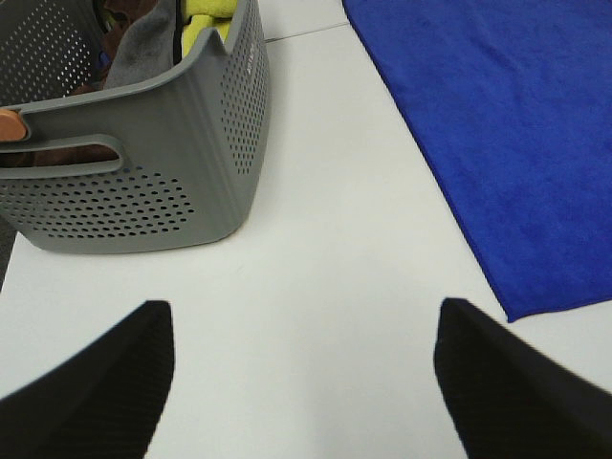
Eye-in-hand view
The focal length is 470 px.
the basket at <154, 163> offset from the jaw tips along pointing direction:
0.257 m
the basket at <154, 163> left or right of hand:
left
